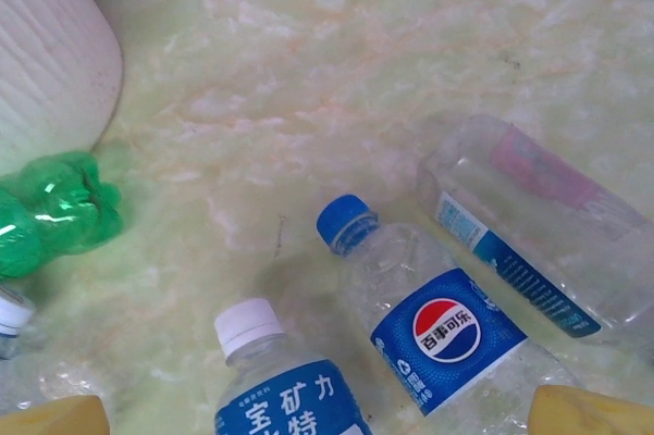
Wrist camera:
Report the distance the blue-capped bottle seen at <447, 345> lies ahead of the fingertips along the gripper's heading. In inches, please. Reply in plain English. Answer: Measured along the approach axis, the fingertips are short of the blue-capped bottle seen at <447, 345> by 3 inches.
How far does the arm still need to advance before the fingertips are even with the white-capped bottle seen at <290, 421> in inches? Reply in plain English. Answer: Along where the gripper points, the separation between its tips and the white-capped bottle seen at <290, 421> is 2 inches.
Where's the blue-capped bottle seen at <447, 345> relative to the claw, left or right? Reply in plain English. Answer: Aligning the TCP with the blue-capped bottle seen at <447, 345> requires a shift to the right.
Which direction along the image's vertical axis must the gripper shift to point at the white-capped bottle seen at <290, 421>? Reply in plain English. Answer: In image space, the end effector points at the white-capped bottle seen at <290, 421> after moving down.
